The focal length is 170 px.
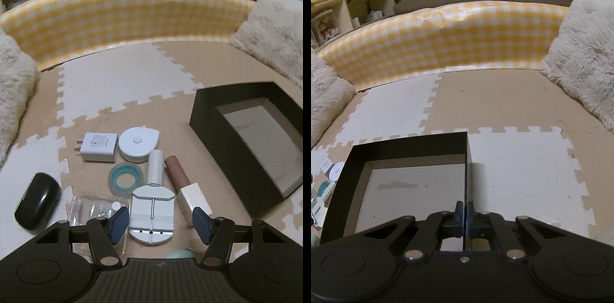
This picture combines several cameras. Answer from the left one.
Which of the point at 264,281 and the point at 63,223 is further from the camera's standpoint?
the point at 63,223

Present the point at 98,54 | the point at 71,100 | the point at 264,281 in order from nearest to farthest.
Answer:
the point at 264,281
the point at 71,100
the point at 98,54

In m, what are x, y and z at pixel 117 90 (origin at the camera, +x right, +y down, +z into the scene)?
(-0.068, -0.123, 0.328)

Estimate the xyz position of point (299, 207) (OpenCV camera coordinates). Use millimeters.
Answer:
(234, 82, 189)

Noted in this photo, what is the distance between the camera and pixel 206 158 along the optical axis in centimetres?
23.8

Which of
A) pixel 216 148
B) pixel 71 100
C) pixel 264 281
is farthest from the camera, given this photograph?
pixel 71 100

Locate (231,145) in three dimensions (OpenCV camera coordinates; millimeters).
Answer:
(93, -9, 189)

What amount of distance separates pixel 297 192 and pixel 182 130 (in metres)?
0.221

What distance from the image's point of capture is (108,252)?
0.063 meters

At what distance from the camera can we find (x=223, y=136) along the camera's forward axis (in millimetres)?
199

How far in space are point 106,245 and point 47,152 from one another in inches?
9.07

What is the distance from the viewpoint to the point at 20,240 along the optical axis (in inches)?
6.34

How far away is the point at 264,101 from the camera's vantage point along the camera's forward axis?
0.988 feet

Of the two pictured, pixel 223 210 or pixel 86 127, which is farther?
pixel 86 127

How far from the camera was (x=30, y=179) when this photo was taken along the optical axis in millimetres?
215

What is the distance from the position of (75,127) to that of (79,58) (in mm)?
297

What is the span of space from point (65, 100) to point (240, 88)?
327mm

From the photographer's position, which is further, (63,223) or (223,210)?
(223,210)

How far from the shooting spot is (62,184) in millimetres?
212

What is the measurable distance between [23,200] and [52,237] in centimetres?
13.5

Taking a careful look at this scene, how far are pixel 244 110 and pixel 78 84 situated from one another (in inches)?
13.78

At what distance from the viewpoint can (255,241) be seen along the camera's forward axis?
0.215ft

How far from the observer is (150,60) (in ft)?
1.328
